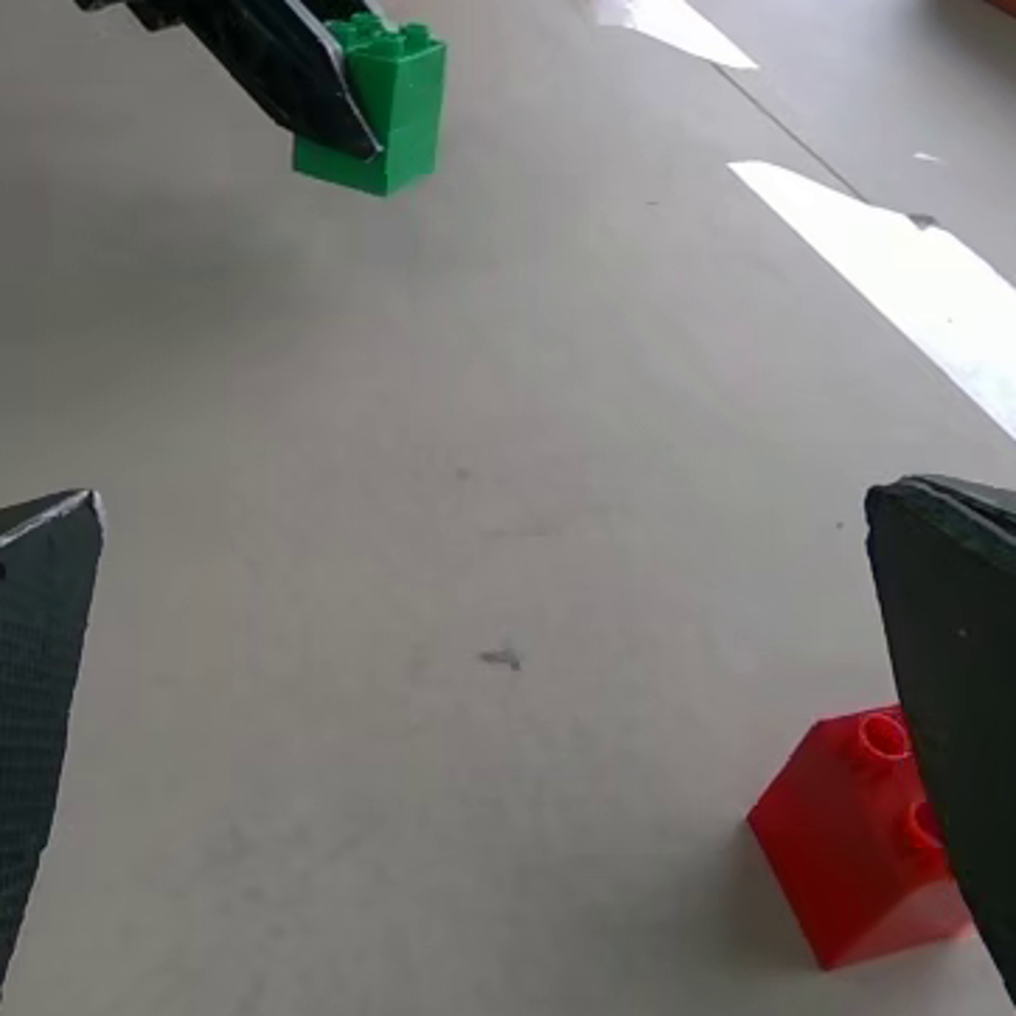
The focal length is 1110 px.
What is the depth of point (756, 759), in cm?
22.0
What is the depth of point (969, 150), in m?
0.41
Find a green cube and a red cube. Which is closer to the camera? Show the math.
Green cube: at (394, 68), depth ≈ 29.0 cm
Red cube: at (843, 820), depth ≈ 18.6 cm
Compare the depths: 18.6 < 29.0
Answer: red cube
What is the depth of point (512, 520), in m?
0.26
